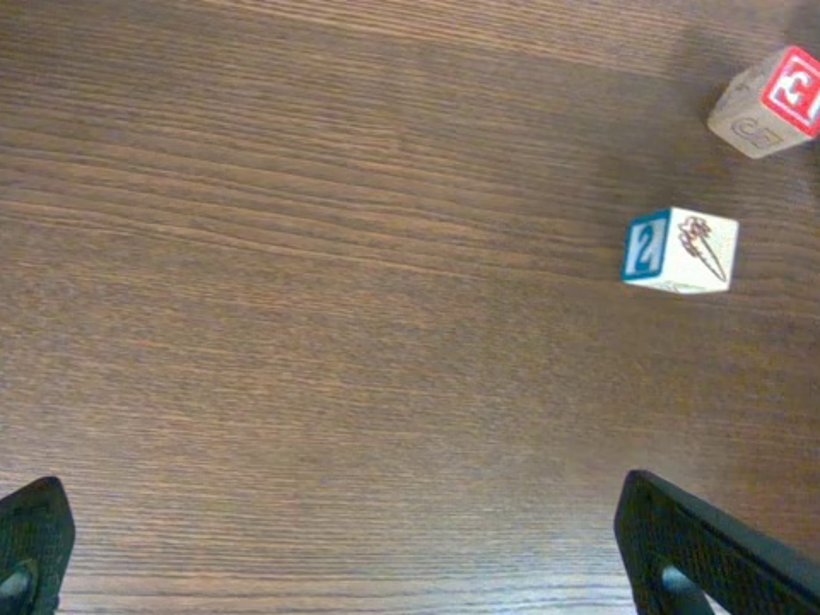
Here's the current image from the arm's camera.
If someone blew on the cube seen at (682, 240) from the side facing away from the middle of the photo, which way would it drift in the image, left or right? left
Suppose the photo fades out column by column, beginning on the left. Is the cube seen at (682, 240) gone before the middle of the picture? no
